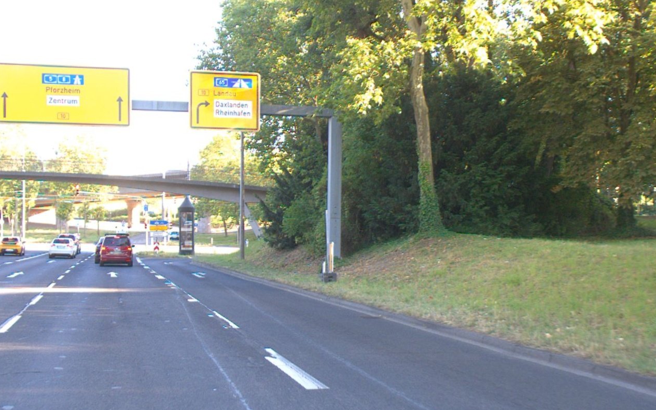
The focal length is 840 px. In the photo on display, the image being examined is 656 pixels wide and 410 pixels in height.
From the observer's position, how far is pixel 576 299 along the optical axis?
14.9 meters

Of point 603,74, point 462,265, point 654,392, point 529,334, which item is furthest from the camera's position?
point 603,74

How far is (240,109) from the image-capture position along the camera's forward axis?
30.1 m

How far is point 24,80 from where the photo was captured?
28.6 metres

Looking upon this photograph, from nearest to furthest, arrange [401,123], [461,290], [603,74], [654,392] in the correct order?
[654,392] → [461,290] → [603,74] → [401,123]

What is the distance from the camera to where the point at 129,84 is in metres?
29.3

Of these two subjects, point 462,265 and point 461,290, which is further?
point 462,265

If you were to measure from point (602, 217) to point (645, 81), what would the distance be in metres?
6.86

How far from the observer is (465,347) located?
12.1 m

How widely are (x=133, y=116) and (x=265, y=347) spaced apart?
21641mm

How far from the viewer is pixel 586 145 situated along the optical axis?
1111 inches

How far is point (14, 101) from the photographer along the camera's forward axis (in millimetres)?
28456

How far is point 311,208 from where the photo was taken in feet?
130

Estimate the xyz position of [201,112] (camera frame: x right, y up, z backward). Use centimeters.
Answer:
(-447, 311, -2979)

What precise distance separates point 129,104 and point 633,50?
1721 centimetres

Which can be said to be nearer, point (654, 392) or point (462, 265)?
point (654, 392)

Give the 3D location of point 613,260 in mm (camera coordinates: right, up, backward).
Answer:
(6353, -1169, -18513)

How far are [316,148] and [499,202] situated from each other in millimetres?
12610

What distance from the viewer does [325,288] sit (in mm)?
23283

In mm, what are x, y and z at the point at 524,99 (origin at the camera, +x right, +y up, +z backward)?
(8001, 4068, -34162)

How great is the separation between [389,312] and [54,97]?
54.6ft

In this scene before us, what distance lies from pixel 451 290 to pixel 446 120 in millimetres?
13588

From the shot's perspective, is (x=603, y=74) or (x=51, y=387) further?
(x=603, y=74)
